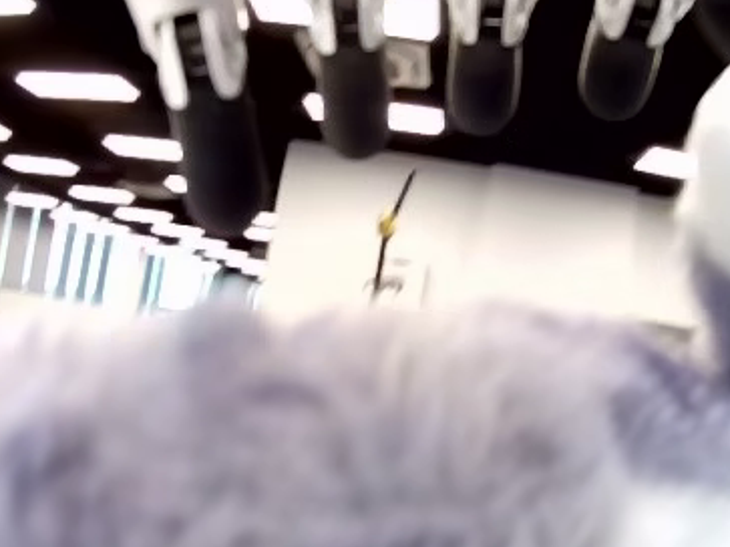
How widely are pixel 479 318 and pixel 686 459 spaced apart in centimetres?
4.4

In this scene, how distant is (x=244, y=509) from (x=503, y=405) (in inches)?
1.37

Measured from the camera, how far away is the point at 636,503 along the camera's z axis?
110 millimetres

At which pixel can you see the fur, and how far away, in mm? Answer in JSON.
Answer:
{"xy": [282, 525], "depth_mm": 73}

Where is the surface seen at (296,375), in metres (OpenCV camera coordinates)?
(-0.007, 0.010, 0.083)

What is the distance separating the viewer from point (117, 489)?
6.5cm

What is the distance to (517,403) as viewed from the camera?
0.095 m

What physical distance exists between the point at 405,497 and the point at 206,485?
0.021m

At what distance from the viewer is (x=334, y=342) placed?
0.088 metres

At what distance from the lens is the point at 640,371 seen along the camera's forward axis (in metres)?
0.123

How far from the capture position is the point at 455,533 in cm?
8.1

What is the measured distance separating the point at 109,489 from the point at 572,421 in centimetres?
5.7

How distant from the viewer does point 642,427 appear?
0.117 m

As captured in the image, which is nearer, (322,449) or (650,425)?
(322,449)

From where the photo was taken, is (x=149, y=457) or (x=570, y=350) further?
(x=570, y=350)

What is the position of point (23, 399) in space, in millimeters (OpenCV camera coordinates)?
(-28, 9, 63)

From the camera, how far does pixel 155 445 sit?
0.070 metres
